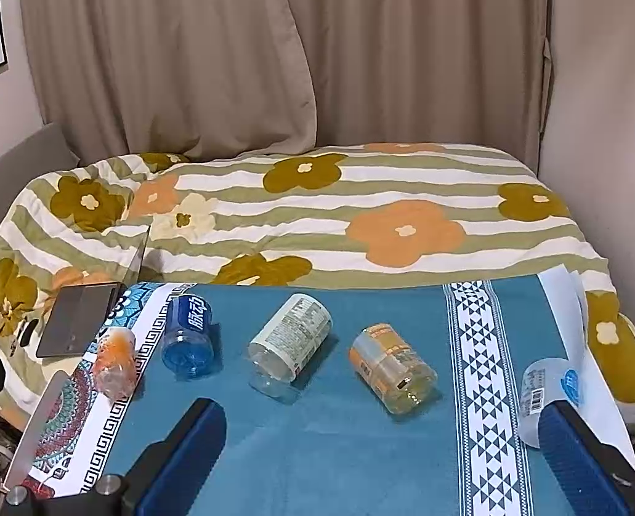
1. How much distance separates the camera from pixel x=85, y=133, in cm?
149.0 centimeters
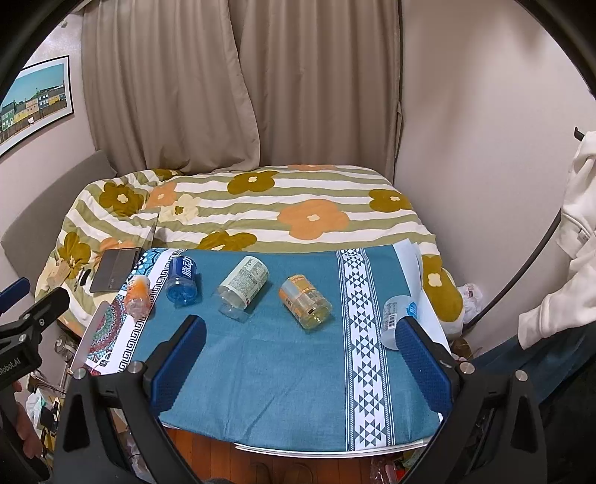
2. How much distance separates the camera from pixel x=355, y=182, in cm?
117.2 centimeters
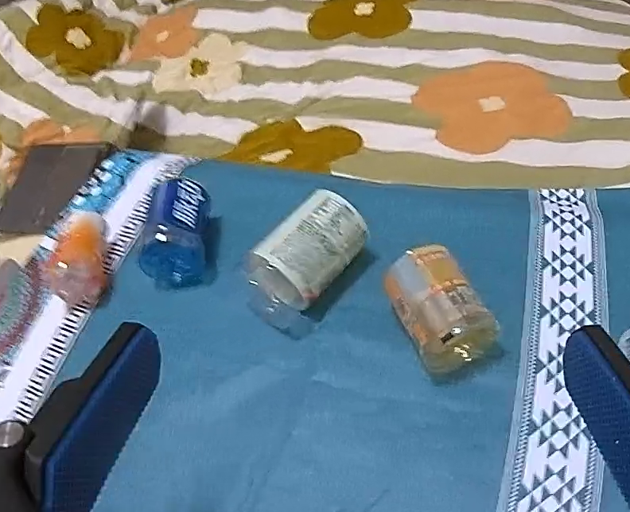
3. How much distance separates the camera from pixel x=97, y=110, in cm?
107.5 centimeters
